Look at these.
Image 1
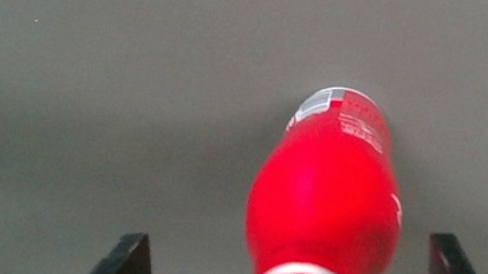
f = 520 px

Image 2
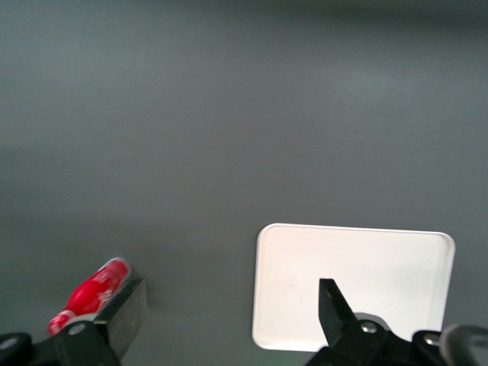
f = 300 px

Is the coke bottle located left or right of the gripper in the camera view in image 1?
right
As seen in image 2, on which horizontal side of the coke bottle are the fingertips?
right
